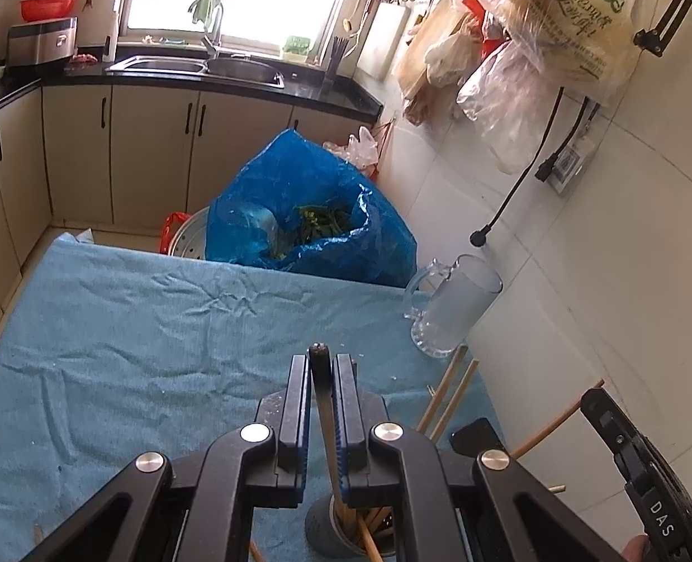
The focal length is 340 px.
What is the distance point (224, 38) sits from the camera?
1.387 meters

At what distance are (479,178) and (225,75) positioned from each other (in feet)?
3.574

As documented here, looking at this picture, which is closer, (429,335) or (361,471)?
(361,471)

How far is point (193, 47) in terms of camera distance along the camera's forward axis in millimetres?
1315

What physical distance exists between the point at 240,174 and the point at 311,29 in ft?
4.585

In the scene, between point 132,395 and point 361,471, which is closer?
point 361,471

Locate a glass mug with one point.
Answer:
(453, 305)

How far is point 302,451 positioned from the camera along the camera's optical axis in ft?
0.253

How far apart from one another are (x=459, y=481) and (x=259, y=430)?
0.167ft

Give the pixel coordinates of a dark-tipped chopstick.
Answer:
[325, 422]

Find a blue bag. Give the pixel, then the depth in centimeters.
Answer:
[313, 204], 79.1 centimeters

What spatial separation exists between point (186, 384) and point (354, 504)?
337 millimetres

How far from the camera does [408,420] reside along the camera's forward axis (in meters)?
0.415

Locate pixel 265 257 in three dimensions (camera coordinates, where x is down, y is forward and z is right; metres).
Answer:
(-0.049, 0.710, -0.170)

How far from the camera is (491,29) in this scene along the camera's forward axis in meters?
0.501

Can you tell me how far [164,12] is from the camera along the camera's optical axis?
3.945 ft

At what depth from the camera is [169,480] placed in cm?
6.2

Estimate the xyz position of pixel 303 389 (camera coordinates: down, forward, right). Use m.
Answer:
(0.033, 0.101, -0.013)

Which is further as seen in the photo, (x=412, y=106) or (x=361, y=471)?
(x=412, y=106)

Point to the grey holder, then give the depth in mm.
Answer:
(325, 537), 233 mm

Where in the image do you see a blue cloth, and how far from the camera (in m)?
[129,349], 0.343 m

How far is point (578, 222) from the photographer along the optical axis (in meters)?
0.478
